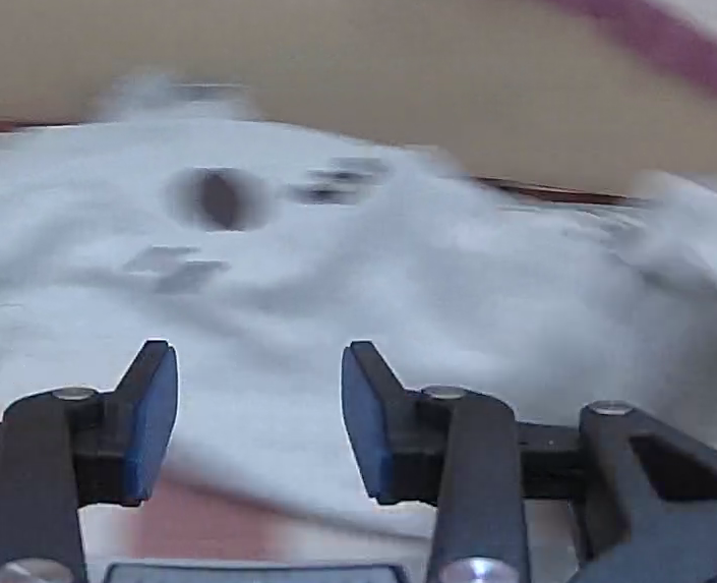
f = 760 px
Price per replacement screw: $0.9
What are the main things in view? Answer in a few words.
Black gripper, blurry white material, tan surface

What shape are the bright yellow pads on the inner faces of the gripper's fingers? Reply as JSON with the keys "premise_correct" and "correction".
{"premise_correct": false, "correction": "The pads on the gripper's fingers are blue, not bright yellow."}

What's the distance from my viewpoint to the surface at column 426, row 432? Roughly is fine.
Around 10 cm

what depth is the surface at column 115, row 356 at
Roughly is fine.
Around 37 cm

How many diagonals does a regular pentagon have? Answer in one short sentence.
A regular pentagon has five diagonals.

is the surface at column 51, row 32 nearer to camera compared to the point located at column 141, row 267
Nope

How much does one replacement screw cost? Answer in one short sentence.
One replacement screw costs $0.9.

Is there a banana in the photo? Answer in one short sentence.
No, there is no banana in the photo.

